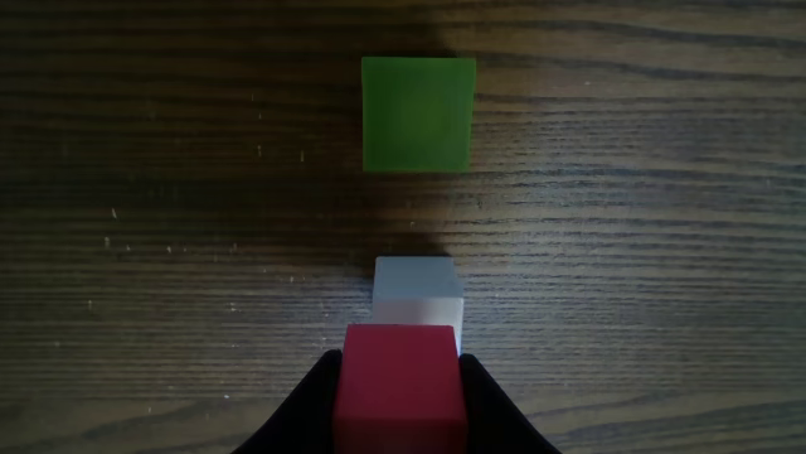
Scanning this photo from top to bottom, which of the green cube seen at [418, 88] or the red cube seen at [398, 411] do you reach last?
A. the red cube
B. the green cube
A
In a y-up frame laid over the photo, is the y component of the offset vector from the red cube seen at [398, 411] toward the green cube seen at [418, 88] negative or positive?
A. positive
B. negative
A
